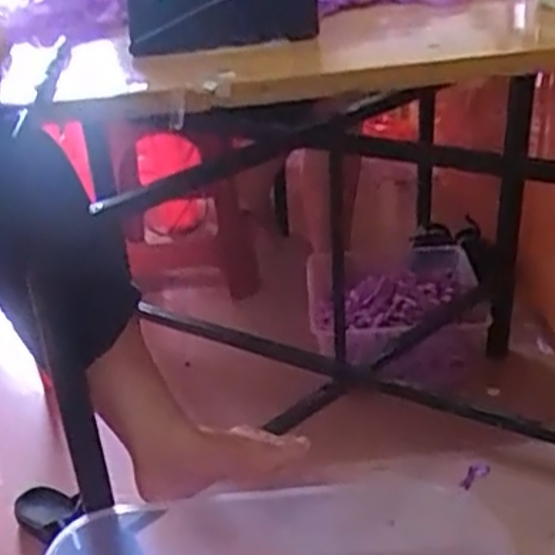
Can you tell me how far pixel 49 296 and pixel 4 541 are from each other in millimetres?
522

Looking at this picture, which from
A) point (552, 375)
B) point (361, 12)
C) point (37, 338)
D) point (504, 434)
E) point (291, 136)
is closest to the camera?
point (361, 12)

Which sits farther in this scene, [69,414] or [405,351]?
[405,351]

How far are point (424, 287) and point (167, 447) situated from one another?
1.908 feet

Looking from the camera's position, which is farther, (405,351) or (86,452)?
(405,351)

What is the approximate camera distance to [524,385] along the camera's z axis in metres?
1.374

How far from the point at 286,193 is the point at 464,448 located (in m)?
0.760

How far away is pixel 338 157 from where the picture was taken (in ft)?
3.419

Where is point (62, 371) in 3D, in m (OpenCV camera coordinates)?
(-0.222, 0.097, 0.839)

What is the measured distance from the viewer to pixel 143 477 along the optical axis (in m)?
0.963

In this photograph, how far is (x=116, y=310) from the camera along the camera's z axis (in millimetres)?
877

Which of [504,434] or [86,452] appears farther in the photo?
[504,434]

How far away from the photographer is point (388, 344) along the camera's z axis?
4.497 feet

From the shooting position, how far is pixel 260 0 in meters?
0.660

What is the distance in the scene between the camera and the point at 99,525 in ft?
2.942

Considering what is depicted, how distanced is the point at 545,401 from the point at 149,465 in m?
0.714

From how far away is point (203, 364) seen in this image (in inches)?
56.39

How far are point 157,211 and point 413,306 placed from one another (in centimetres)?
80.7

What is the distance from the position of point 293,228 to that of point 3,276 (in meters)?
1.085

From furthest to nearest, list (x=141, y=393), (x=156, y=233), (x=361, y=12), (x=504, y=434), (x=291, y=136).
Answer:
(x=156, y=233) → (x=504, y=434) → (x=291, y=136) → (x=141, y=393) → (x=361, y=12)

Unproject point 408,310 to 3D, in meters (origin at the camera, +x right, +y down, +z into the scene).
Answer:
(0.217, 0.055, 1.377)

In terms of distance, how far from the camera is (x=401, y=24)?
715 millimetres

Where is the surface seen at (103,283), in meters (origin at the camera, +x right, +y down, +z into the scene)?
(-0.184, 0.006, 0.866)
